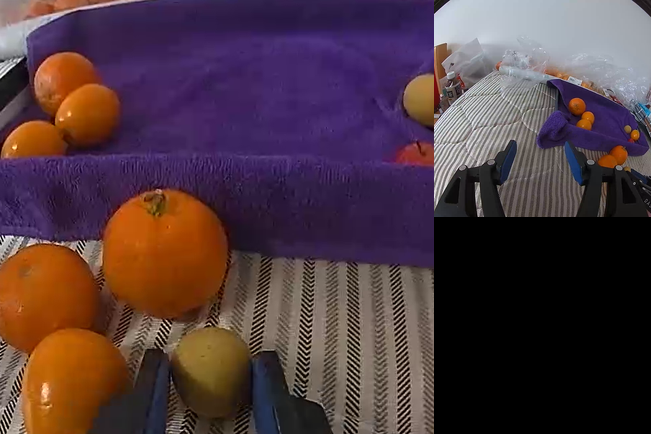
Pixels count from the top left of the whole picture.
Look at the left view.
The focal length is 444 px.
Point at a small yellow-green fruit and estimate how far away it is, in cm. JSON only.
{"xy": [211, 380], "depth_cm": 11.4}
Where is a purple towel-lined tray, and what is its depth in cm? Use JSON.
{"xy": [274, 193], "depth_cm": 14.3}
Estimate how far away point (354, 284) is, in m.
0.149
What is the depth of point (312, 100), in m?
0.220
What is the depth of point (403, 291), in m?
0.143
